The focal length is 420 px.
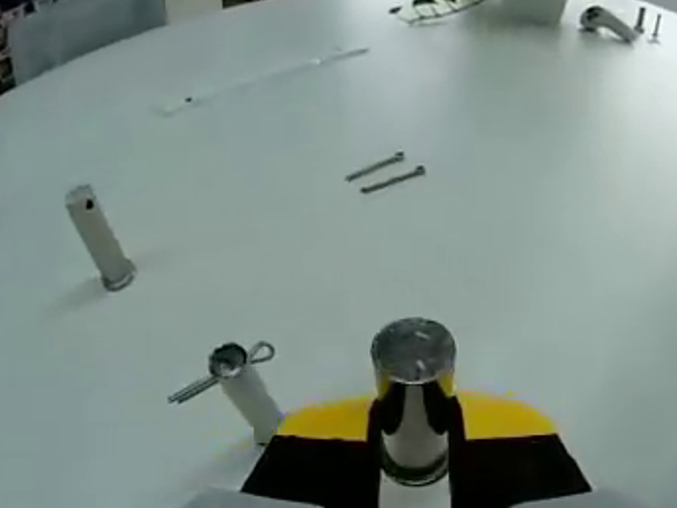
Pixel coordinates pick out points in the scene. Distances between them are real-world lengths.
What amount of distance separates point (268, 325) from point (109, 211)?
18.5 centimetres

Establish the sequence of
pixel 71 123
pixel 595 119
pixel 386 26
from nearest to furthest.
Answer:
pixel 595 119
pixel 71 123
pixel 386 26

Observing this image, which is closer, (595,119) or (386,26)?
(595,119)

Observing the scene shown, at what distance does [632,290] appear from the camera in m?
0.20

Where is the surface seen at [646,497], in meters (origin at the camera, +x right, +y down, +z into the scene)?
(0.123, 0.110, 0.119)

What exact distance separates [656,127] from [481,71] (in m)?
0.22

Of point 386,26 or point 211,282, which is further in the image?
point 386,26

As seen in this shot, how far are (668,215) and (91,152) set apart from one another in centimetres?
53.7

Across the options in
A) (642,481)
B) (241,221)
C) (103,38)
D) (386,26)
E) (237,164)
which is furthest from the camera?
(103,38)

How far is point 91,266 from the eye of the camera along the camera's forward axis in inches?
10.06

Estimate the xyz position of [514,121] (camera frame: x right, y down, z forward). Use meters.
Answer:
(0.164, -0.125, 0.355)

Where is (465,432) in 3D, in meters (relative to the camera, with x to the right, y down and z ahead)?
(0.027, 0.040, 0.084)

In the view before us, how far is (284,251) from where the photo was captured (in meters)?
0.25

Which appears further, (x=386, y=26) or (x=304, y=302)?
(x=386, y=26)

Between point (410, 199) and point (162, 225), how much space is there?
176 millimetres

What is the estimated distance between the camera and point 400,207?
0.27 m

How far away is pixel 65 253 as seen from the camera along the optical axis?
0.27 meters

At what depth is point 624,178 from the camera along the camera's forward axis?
279 millimetres

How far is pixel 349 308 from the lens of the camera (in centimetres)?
21.8

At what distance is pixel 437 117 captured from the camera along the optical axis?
14.40 inches

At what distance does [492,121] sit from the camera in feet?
1.16

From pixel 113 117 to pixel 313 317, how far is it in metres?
0.40

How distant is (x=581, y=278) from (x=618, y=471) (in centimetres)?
11.8
